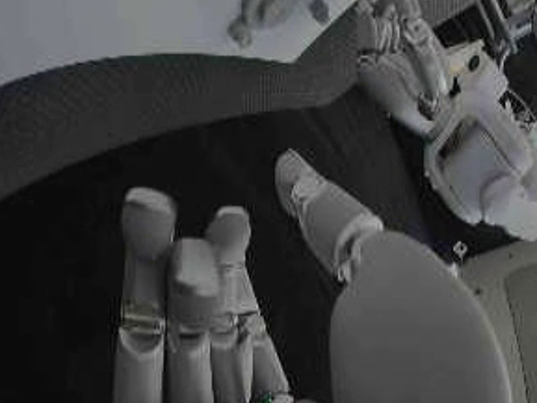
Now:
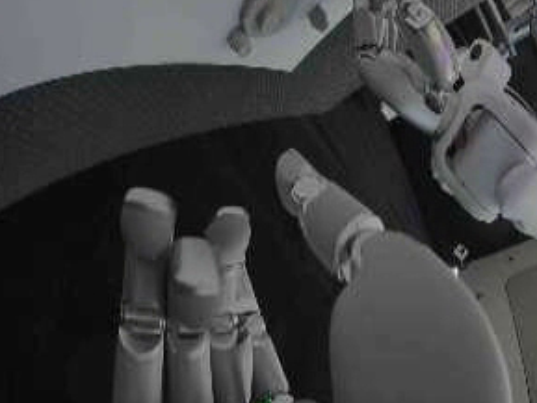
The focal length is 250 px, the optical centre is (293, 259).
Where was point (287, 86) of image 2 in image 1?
[287, 78]
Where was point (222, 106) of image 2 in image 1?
[222, 98]
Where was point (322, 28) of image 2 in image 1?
[323, 21]
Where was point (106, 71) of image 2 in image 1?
[108, 60]
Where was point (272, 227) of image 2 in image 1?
[272, 224]
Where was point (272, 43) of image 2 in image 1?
[272, 35]
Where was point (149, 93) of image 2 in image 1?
[150, 83]
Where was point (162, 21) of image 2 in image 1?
[164, 11]
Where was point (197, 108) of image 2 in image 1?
[198, 99]
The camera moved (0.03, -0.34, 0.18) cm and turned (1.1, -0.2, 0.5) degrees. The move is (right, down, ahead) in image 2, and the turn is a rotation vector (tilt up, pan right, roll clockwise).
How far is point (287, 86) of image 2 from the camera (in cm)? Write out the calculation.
In image 1: (287, 78)
Lens distortion: too large to triangulate
Depth by eye ≈ 41.0 cm
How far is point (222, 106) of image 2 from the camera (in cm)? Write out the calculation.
In image 1: (222, 98)
Lens distortion: too large to triangulate
Depth by eye ≈ 34.1 cm
